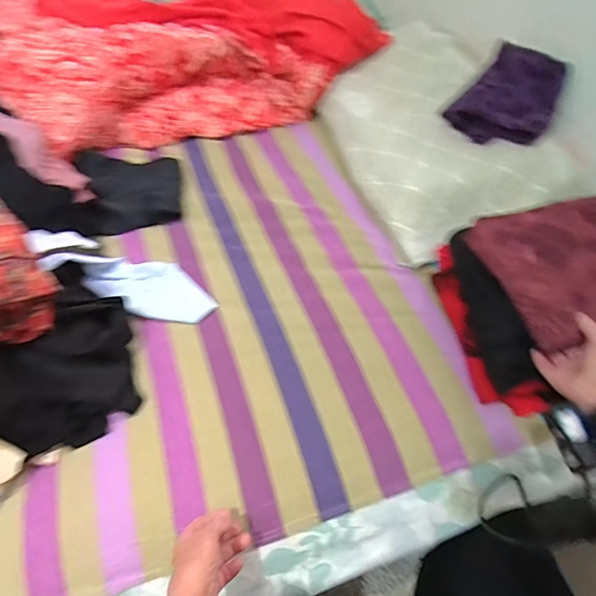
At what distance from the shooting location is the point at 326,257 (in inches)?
29.59

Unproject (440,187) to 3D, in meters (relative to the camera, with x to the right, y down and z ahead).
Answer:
(0.276, -0.213, 0.781)

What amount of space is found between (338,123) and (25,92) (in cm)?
67.3

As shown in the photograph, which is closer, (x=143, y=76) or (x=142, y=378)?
(x=142, y=378)

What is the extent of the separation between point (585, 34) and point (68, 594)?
3.895 ft

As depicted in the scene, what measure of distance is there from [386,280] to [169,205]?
46.5cm

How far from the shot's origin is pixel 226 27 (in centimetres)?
98.5

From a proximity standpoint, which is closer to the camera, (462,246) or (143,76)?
(462,246)

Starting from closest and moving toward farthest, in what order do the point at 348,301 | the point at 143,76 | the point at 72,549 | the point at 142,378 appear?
the point at 72,549
the point at 142,378
the point at 348,301
the point at 143,76

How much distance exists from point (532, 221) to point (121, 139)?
0.879 metres

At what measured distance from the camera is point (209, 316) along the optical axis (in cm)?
68.7

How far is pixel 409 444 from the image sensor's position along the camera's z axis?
1.863ft

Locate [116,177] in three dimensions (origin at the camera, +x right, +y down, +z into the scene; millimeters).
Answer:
(-380, -251, 850)

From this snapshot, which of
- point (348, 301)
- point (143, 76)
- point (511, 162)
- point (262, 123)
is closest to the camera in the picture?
point (348, 301)

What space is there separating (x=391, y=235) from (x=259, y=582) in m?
0.596

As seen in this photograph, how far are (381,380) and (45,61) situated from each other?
35.42 inches

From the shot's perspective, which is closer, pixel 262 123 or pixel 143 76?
pixel 143 76

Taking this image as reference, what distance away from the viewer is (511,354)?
22.16 inches

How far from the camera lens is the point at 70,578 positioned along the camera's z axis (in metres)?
0.484

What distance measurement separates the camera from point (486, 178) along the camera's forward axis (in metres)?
0.830

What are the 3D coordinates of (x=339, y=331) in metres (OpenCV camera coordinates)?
(0.069, 0.056, 0.669)

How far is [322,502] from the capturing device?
0.525m

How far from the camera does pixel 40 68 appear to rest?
0.816 meters
